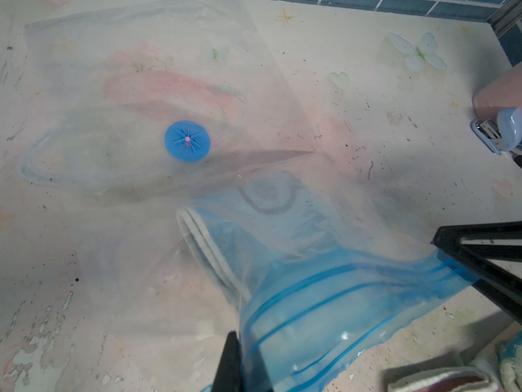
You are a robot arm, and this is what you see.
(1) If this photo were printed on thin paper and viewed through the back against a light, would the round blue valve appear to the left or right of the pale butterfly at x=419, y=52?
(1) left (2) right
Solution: (2)
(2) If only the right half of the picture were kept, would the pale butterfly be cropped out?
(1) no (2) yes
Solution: (1)
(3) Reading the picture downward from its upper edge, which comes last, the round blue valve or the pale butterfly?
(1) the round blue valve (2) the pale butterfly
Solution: (1)
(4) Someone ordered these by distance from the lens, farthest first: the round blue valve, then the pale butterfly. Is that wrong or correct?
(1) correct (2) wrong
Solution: (2)
